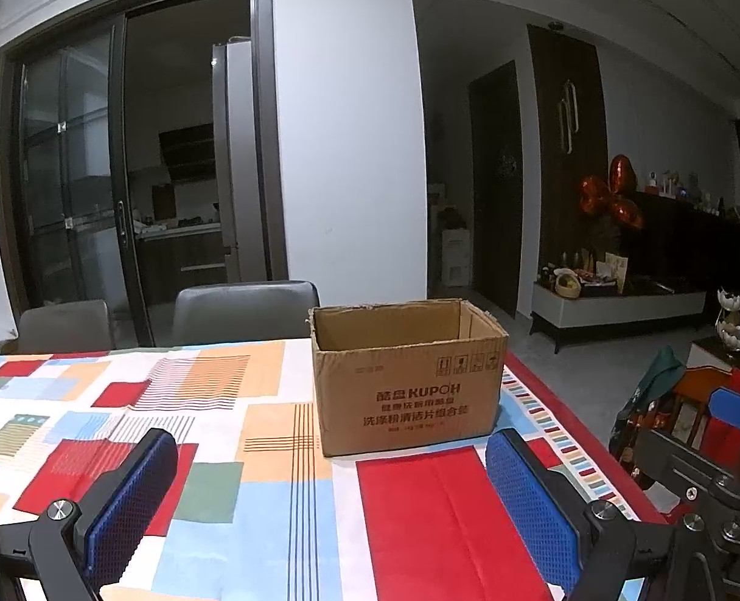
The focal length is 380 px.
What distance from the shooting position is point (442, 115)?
3590 mm

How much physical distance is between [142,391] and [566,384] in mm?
2099

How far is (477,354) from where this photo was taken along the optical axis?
42.7 cm

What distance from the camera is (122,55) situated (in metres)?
1.186

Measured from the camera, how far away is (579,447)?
43.1 cm

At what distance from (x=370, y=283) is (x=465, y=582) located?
1394 mm

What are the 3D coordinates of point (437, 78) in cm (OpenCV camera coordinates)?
(75.3, -230.1, 336.0)

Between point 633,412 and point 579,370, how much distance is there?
5.728 ft

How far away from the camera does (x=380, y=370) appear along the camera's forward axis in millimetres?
413

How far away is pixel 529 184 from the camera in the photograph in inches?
100.34

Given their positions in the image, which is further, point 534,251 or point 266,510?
point 534,251

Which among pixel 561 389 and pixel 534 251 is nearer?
pixel 561 389

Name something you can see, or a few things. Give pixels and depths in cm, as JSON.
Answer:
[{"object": "patchwork tablecloth", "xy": [239, 521], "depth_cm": 33.5}, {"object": "cardboard box", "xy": [405, 375], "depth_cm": 42.0}]

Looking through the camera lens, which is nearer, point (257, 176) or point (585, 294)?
point (257, 176)

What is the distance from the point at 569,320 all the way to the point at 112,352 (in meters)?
2.473

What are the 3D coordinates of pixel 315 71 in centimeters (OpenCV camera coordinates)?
(-19.6, -93.6, 130.7)

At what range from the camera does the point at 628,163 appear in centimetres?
225.6

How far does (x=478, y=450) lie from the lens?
0.453m
